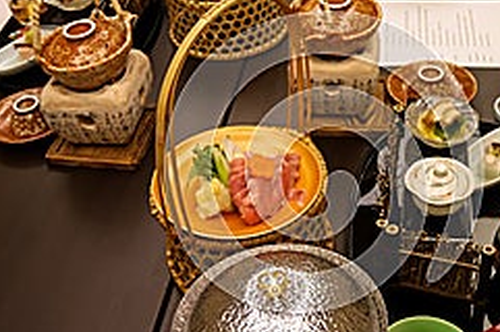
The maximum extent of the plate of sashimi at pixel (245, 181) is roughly 0.2 m.
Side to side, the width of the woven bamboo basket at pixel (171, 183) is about 0.2 m.
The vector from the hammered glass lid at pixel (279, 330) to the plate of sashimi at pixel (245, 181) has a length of 0.2 m.
